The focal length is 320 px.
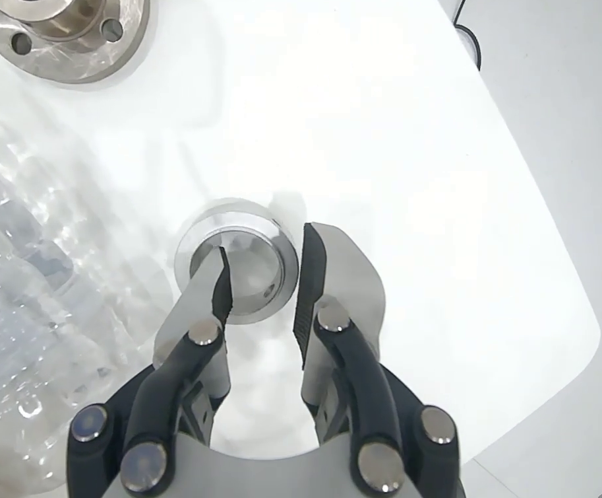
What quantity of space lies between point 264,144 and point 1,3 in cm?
9.1

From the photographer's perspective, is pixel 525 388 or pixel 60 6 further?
pixel 525 388

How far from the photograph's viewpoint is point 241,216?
0.109m

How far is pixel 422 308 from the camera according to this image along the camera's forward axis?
0.172m

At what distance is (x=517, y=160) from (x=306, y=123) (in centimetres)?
10.4

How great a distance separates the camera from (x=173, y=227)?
0.131 metres

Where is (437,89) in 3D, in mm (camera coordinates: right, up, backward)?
(58, 67, -136)

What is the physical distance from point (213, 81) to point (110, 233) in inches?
2.90

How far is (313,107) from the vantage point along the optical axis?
0.425 feet

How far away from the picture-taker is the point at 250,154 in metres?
0.131

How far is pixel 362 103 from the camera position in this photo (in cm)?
13.2

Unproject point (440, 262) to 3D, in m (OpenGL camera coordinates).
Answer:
(0.069, -0.009, -0.165)

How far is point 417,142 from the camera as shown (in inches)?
5.61

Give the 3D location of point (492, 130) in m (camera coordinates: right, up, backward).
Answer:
(0.087, 0.053, -0.147)

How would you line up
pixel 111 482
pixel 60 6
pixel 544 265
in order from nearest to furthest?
pixel 111 482 < pixel 60 6 < pixel 544 265

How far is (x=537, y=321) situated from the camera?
19.0 centimetres

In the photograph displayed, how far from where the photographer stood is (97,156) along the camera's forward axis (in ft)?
0.384

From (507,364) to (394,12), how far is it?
0.196m

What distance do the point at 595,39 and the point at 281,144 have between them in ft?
3.618

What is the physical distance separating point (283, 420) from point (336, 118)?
156 millimetres

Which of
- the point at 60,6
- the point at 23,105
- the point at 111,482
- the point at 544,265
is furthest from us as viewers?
the point at 544,265

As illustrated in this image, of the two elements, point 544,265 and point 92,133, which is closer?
point 92,133

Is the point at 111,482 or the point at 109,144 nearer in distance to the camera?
the point at 111,482
